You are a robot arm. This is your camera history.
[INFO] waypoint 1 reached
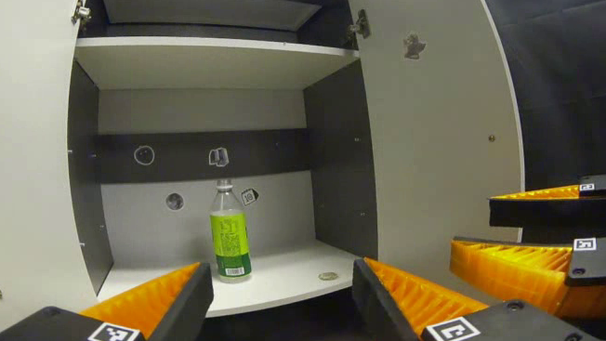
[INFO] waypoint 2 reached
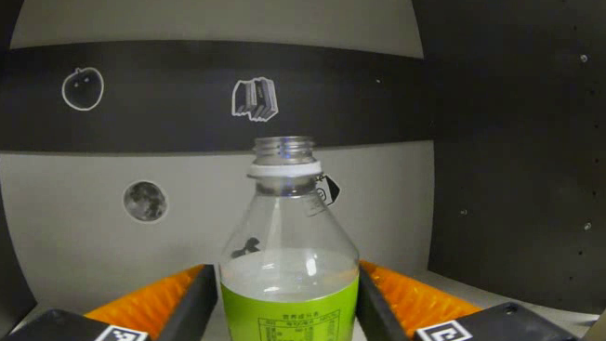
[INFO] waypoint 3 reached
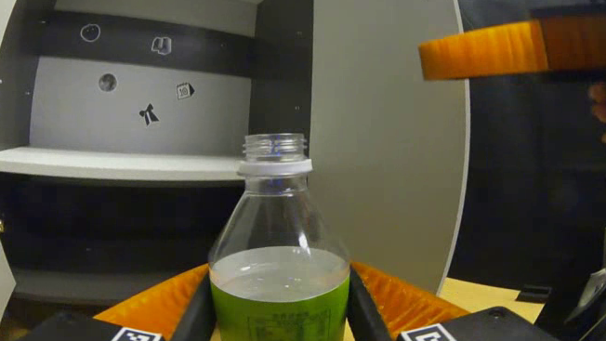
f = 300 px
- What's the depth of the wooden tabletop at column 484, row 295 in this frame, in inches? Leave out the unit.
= 21.1
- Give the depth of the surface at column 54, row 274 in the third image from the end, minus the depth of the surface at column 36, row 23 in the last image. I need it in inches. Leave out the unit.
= -2.7
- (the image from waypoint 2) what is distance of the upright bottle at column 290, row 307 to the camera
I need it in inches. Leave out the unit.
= 4.2
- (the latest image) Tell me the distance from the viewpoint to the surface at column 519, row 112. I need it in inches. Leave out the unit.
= 33.6
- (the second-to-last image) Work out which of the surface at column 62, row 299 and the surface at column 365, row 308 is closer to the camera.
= surface at column 365, row 308
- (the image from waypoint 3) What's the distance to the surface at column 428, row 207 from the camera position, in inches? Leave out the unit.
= 12.4
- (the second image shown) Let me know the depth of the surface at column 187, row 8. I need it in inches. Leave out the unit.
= 8.9
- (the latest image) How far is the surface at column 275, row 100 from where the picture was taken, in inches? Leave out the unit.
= 23.0
